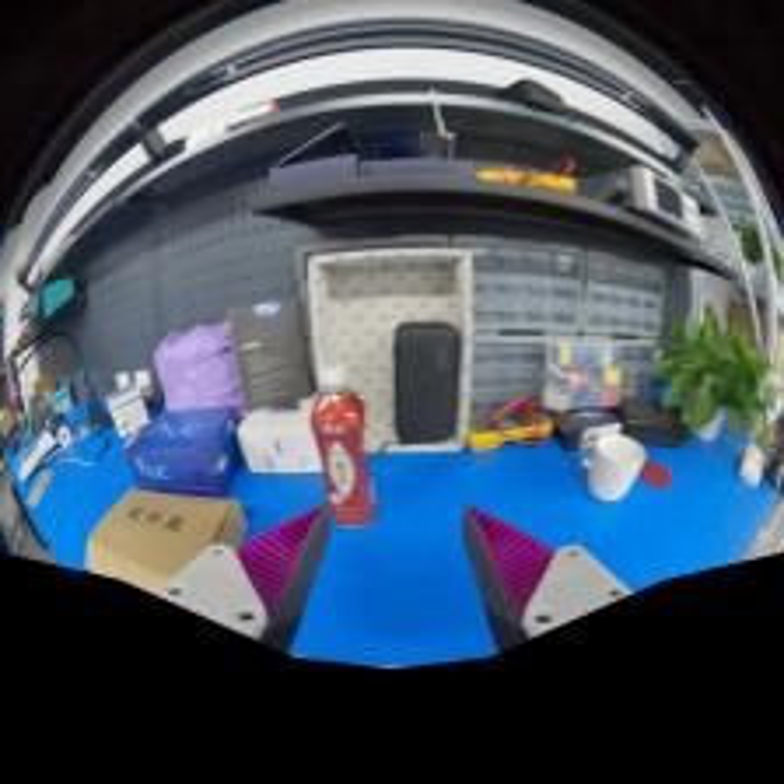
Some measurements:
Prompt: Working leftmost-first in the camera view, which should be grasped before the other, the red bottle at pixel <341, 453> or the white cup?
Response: the red bottle

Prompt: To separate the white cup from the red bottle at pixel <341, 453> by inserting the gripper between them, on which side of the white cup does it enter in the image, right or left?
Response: left

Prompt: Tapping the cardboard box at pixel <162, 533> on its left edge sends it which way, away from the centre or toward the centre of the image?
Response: toward the centre

